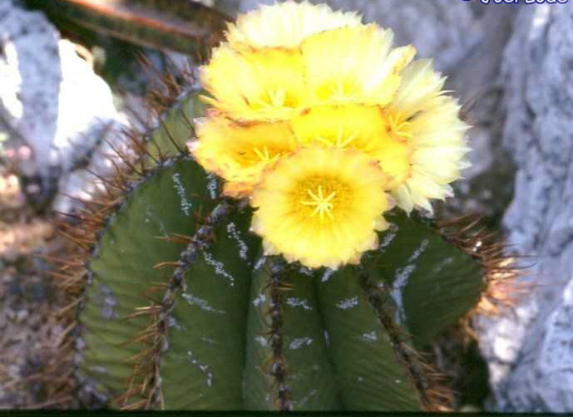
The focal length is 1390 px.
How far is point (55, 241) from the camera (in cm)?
85.9
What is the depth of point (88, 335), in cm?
72.0
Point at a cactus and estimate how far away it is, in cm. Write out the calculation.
Pixel: (253, 303)
Endpoints: (66, 270), (449, 326)
Apparent size = √((449 − 66)² + (326 − 270)²) = 387 px
Physical size ≈ 18.3 cm
Distance = focal length × physical size / apparent size = 1390 × 18.3 / 387 = 65.7 cm
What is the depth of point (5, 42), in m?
0.899
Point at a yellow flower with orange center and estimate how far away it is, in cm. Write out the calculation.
Pixel: (321, 206)
Endpoints: (253, 223), (384, 193)
Apparent size = √((384 − 253)² + (223 − 193)²) = 134 px
Physical size ≈ 5.6 cm
Distance = focal length × physical size / apparent size = 1390 × 5.6 / 134 = 58.1 cm
